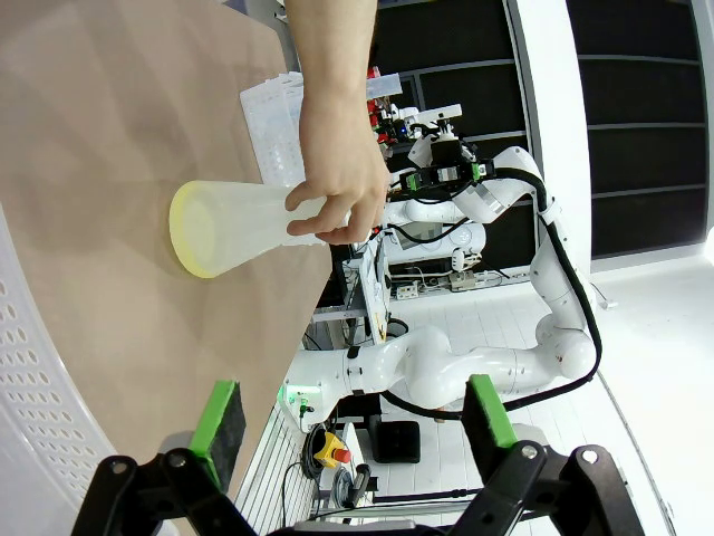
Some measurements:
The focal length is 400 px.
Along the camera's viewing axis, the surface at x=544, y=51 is 3317 millimeters out.
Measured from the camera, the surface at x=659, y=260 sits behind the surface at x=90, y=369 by 3866 millimeters.
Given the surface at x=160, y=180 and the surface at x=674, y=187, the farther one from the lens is the surface at x=674, y=187.
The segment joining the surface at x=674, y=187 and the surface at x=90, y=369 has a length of 5362 millimeters.
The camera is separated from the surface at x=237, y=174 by 541 millimeters.
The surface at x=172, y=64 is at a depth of 386 millimeters.
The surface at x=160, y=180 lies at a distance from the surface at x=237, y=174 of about 189 millimeters.
